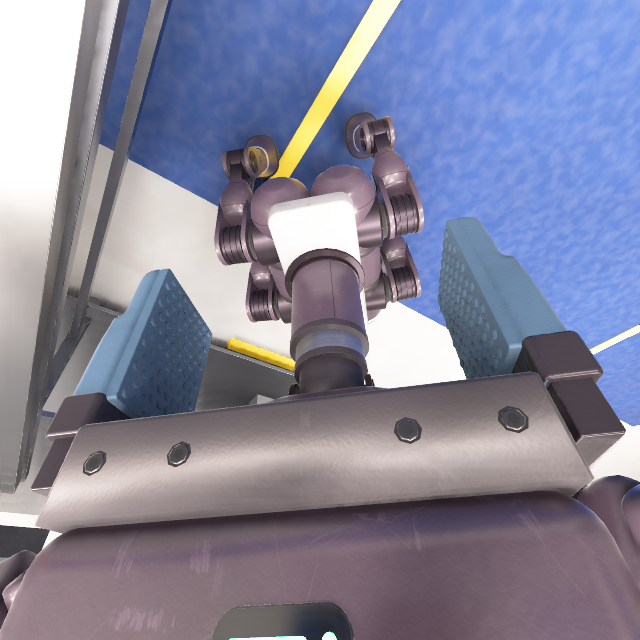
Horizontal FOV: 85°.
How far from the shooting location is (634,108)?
1130 millimetres

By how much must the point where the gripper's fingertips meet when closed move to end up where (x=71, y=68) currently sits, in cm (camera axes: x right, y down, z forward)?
(-22.7, -21.9, 18.8)

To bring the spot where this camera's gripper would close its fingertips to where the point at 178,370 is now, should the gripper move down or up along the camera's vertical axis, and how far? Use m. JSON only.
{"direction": "down", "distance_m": 0.031}

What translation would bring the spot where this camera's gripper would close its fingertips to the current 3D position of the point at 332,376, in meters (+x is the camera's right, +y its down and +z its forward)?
(0.025, 0.110, 0.464)

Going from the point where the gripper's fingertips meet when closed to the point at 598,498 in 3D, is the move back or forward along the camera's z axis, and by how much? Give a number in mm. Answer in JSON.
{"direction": "forward", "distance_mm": 156}

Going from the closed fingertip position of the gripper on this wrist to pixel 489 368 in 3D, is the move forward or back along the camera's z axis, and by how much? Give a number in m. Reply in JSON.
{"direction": "back", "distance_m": 0.042}

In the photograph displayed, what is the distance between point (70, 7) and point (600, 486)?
597 mm

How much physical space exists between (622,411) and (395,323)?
2300 mm

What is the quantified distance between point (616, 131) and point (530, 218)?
36.2cm

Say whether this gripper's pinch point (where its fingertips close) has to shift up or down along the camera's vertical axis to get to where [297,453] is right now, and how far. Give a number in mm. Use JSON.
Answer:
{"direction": "down", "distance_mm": 37}

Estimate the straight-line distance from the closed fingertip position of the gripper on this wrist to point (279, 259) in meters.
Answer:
0.734

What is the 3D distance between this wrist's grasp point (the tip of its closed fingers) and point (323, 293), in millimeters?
579

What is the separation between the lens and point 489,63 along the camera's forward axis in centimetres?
102.6

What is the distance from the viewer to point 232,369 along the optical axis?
1.944 m

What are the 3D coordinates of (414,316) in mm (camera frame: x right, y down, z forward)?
(507, -19, 1851)

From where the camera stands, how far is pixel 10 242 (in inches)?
17.83

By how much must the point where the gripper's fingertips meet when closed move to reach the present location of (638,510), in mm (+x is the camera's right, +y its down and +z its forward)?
(224, 145, 109)

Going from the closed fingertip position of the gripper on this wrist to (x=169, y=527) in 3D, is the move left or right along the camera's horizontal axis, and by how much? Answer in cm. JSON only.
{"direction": "left", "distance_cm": 2.3}

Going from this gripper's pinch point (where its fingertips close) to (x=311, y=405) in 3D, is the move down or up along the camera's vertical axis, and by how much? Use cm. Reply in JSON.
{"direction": "down", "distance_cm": 3.0}

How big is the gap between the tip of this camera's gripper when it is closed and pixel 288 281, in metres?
0.717
